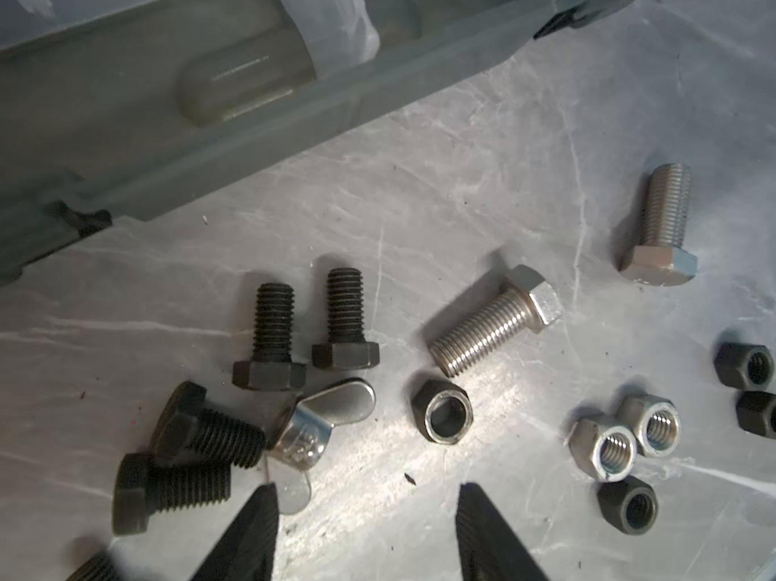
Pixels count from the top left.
**Discarding the one that sits higher in the picture, which of the longer silver hex-head bolt at (525, 305) or the black nut at (628, 498) is kept?**
the black nut

**If the black nut at (628, 498) were nudged slightly to the right from the camera's view, would the black nut at (628, 498) and the black bolt at (152, 488) end up closer together or further apart?**
further apart

**Of the longer silver hex-head bolt at (525, 305) or the black bolt at (152, 488), which would a left-moving sweep hit last?**
the black bolt

**In standard image coordinates, where y grows downward, which of the black nut at (628, 498) or the longer silver hex-head bolt at (525, 305) has the larger y value?**
the black nut

